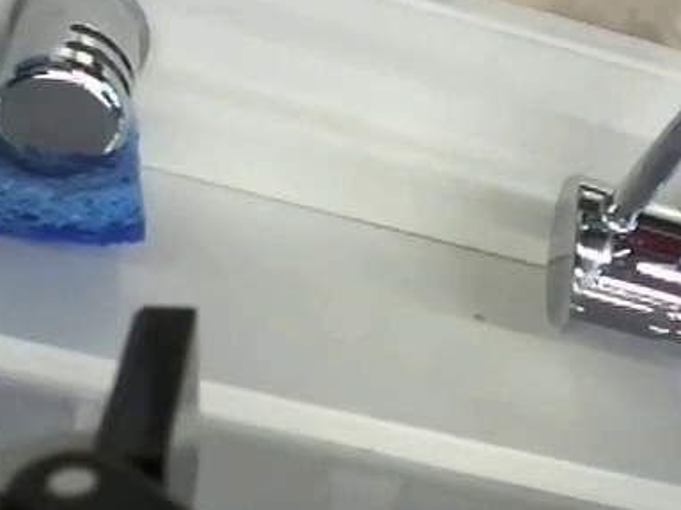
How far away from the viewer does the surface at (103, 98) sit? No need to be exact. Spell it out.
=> thirty-seven centimetres
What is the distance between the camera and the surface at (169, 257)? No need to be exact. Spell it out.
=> forty-two centimetres
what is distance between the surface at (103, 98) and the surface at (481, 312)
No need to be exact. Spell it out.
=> sixteen centimetres
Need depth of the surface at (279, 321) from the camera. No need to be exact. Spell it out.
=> forty-one centimetres
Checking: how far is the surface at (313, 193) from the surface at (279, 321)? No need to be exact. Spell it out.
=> seven centimetres
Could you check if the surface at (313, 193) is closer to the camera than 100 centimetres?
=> yes
